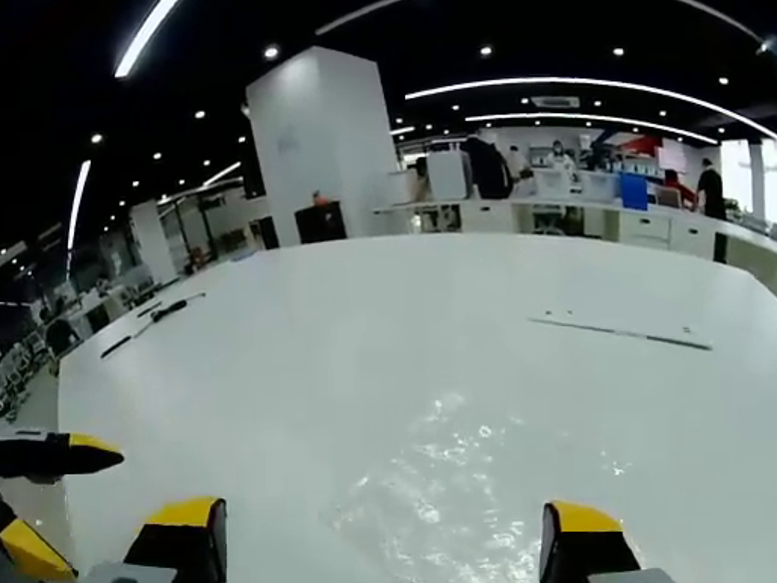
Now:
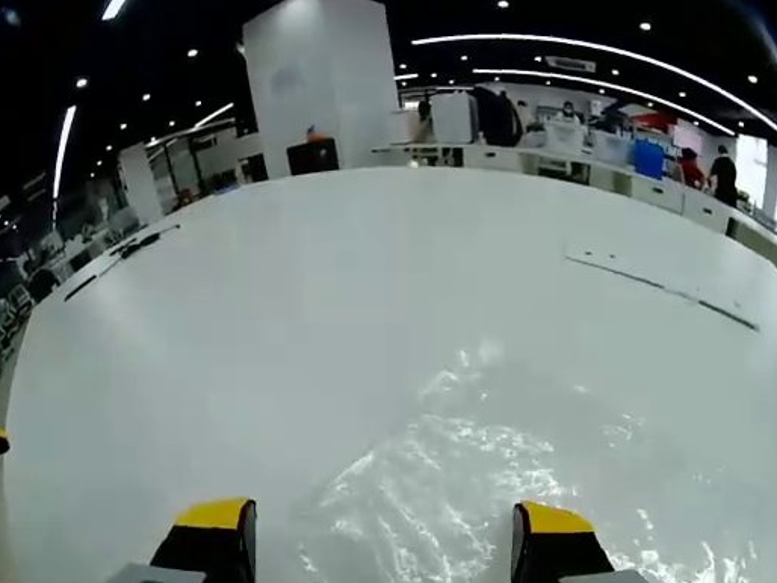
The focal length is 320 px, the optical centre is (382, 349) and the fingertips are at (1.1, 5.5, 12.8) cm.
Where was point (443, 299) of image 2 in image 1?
[431, 360]
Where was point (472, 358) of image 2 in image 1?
[452, 402]
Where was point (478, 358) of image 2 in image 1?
[458, 403]
